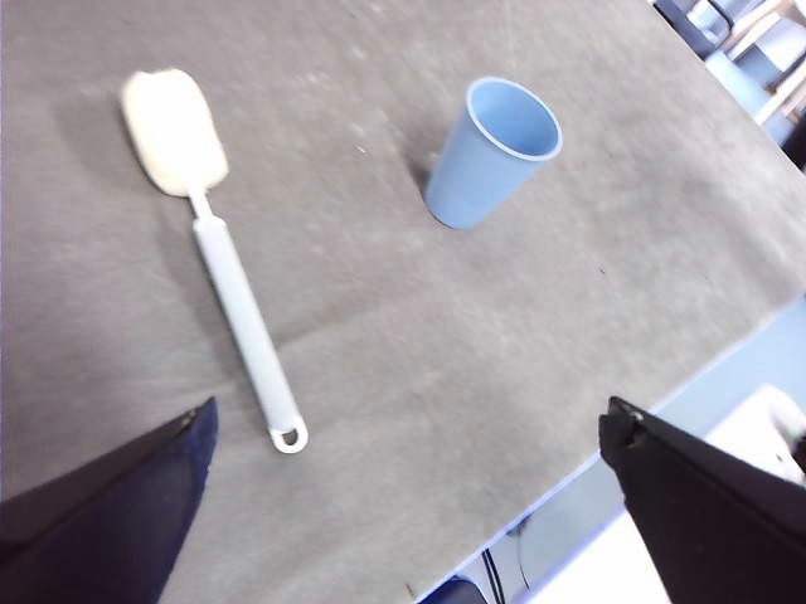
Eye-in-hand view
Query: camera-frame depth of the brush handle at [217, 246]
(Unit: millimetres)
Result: About 371 mm.
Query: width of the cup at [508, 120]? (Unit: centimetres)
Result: About 6.8 cm.
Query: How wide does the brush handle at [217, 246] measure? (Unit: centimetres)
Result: About 1.9 cm.
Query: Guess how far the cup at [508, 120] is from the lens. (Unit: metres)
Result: About 0.458 m.
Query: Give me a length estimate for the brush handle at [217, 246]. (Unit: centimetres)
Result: About 16.4 cm.
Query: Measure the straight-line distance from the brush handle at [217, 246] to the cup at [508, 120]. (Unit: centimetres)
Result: About 24.6 cm.
